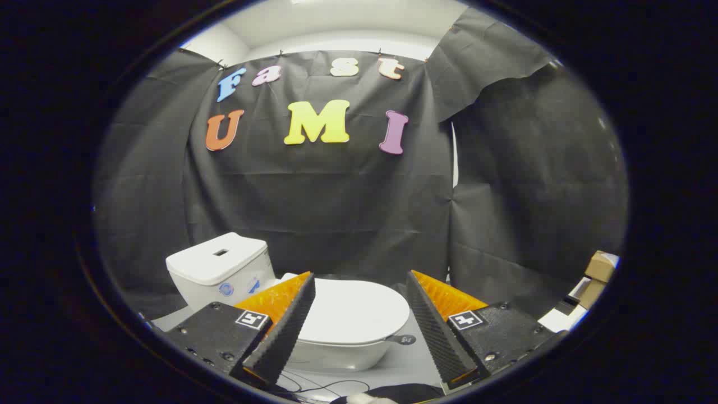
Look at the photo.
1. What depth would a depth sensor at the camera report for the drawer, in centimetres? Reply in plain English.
I can't spot any drawer.
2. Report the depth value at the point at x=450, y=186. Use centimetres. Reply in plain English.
In this image, the depth of the point at x=450, y=186 is roughly 100.5 centimeters.
